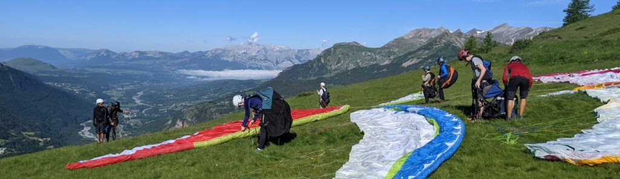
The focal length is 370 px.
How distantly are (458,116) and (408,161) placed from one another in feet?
22.4

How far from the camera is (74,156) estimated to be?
58.4 feet

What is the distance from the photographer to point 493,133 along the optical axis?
12.4 metres

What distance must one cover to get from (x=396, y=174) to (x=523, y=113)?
27.2 feet

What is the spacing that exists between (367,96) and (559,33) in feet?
141

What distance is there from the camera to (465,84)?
3950cm

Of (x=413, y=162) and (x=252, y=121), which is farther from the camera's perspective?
(x=252, y=121)

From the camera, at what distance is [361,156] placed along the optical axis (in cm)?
1214

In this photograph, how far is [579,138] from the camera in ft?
34.0

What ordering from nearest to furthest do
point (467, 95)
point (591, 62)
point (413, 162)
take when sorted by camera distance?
point (413, 162), point (467, 95), point (591, 62)

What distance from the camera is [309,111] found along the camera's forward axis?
2552 centimetres

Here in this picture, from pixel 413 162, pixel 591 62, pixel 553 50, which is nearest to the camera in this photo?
pixel 413 162

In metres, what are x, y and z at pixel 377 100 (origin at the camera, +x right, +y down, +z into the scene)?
(7.63, 1.23, 41.75)

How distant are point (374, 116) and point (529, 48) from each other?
45.5 m

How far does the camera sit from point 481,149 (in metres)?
11.2

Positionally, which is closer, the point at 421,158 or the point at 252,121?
the point at 421,158

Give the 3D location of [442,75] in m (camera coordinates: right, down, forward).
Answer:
(7.54, -0.79, 21.06)

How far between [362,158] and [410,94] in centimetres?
2605

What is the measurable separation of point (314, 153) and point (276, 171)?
233cm

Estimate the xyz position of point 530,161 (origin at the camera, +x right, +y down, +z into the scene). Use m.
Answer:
(5.68, 1.85, 9.51)

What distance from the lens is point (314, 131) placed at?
17406 millimetres

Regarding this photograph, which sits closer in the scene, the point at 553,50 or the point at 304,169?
the point at 304,169

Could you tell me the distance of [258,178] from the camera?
1105cm
